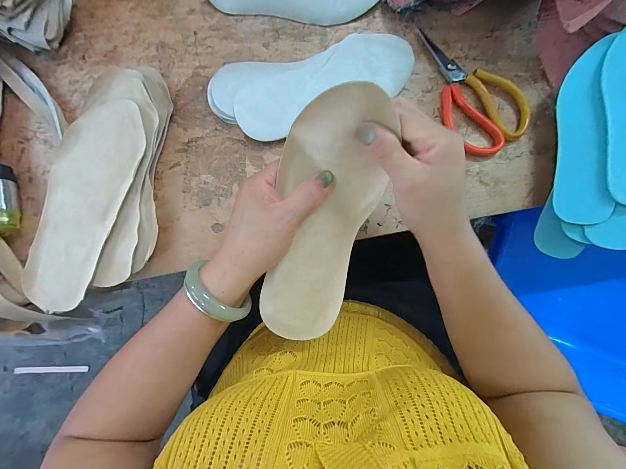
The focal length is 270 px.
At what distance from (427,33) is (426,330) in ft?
1.402

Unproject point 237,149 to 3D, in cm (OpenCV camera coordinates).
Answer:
(-9.7, -10.9, 35.1)

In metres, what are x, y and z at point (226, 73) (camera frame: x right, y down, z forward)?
(-0.109, -0.204, 0.345)

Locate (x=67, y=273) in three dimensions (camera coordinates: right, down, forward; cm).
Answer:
(-27.3, 4.3, 30.5)

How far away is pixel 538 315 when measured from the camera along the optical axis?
0.741 meters

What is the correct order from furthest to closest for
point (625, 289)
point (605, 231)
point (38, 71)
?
point (625, 289) > point (38, 71) > point (605, 231)

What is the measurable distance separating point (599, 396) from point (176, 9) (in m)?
1.113

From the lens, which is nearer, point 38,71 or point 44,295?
point 44,295

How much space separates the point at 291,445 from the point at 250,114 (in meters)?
0.337

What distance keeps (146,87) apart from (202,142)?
8.8 cm

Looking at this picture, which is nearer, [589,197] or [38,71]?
[589,197]

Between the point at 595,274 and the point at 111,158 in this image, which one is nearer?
the point at 111,158

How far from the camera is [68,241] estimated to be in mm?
310

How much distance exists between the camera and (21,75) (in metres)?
0.349

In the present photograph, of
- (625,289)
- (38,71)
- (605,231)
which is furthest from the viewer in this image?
(625,289)

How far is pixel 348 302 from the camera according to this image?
352 mm

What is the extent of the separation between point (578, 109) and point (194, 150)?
46.2 cm

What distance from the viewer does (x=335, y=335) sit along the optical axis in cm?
30.2

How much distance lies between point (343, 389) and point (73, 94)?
481 mm

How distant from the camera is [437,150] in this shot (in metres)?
0.201

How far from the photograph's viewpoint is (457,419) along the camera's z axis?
0.178m

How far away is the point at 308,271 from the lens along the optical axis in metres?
0.262

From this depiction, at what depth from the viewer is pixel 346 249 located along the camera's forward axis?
0.866 ft
